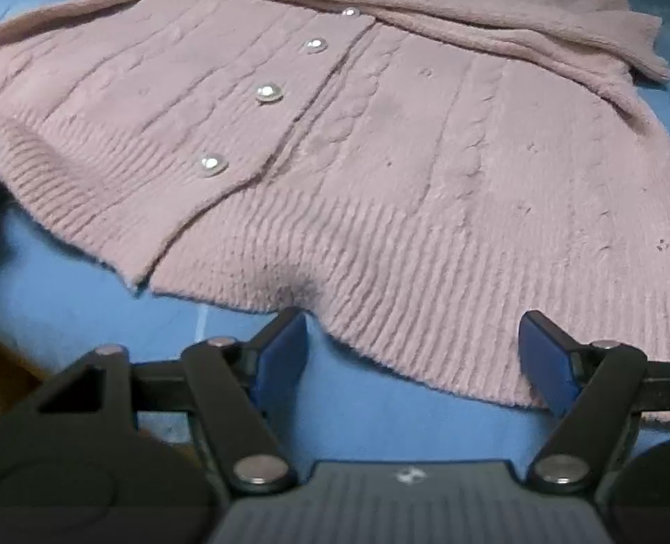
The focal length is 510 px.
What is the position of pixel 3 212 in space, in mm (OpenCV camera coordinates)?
(-143, -19, 185)

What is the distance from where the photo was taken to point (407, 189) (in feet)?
0.695

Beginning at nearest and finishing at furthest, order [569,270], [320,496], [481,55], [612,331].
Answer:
1. [320,496]
2. [612,331]
3. [569,270]
4. [481,55]

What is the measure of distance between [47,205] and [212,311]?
0.083 meters

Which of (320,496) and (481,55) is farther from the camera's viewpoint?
(481,55)

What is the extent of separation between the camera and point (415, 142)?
0.776 feet

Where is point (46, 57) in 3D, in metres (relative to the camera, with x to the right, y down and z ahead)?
(-0.182, -0.120, 0.258)

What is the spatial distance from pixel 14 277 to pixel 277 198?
11.1 centimetres

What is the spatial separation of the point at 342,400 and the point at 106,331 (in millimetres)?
80

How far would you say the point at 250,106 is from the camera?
0.783 ft

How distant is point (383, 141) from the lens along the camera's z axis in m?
0.235

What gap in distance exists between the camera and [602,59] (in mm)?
307

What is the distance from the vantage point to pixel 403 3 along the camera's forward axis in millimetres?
315

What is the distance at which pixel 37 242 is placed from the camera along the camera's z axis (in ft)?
0.588

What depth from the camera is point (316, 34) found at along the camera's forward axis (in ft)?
0.991

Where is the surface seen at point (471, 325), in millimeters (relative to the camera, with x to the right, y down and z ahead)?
(45, 19, 168)

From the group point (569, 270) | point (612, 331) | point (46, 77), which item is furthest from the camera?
point (46, 77)

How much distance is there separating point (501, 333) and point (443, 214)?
0.060 meters

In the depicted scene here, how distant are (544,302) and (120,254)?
15.2cm

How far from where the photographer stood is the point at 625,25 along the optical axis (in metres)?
0.318

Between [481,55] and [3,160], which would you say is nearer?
[3,160]

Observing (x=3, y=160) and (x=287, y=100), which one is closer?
(x=3, y=160)

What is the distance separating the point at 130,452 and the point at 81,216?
0.146 meters
